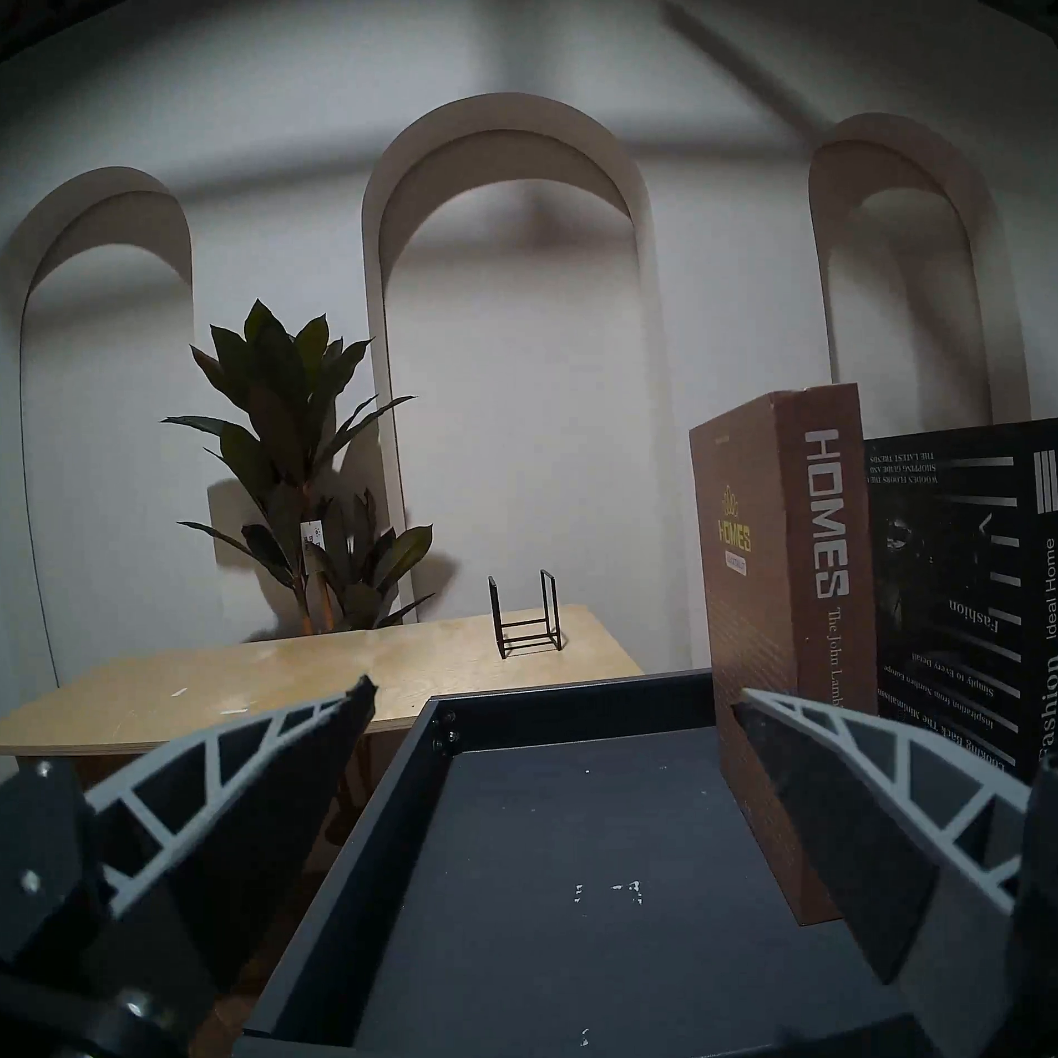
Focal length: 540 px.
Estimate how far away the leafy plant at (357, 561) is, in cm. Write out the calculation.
Actual size ~ 27.8 cm
Edge pixels: (318, 570), (429, 547)
Size in pixels = sqrt((429 - 318)**2 + (570 - 547)**2) = 113 px
Depth = focal length * actual size / size in pixels = 540 * 27.8 / 113 = 132.8 cm
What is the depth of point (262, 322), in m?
1.069
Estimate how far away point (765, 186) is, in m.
1.449
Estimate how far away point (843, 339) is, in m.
1.708
